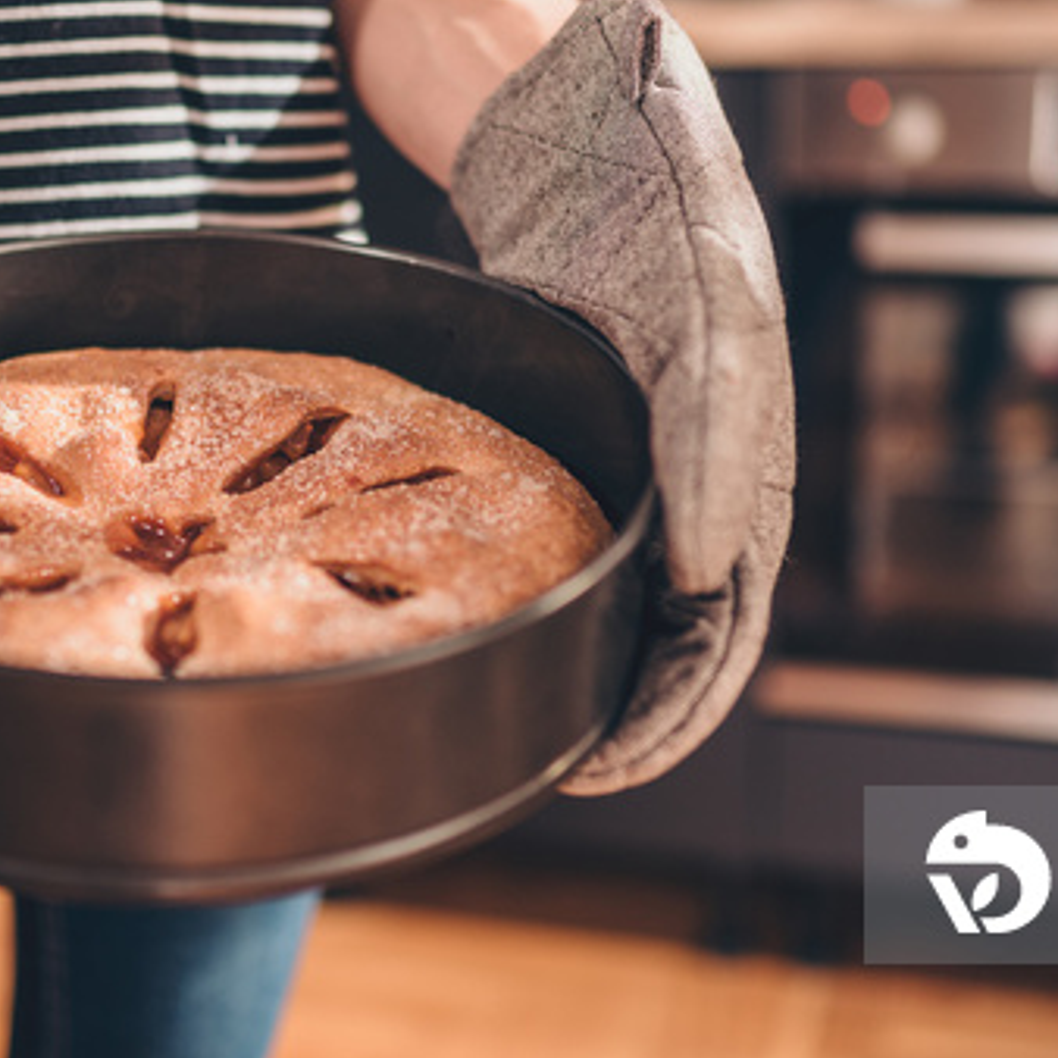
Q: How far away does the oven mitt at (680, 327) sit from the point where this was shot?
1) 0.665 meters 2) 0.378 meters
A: 1
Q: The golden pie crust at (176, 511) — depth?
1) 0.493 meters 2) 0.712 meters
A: 2
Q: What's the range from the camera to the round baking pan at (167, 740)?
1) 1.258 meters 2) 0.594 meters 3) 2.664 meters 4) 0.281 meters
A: 2
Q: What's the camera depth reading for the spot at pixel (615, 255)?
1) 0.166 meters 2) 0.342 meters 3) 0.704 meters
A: 3
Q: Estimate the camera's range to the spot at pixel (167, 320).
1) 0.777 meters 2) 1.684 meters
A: 1
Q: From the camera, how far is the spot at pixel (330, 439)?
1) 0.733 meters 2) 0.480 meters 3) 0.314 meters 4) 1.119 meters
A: 1
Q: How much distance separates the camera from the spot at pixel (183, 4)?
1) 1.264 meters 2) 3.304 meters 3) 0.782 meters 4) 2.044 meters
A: 3
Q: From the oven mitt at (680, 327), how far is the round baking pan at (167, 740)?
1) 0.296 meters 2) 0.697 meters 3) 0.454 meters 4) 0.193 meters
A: 4
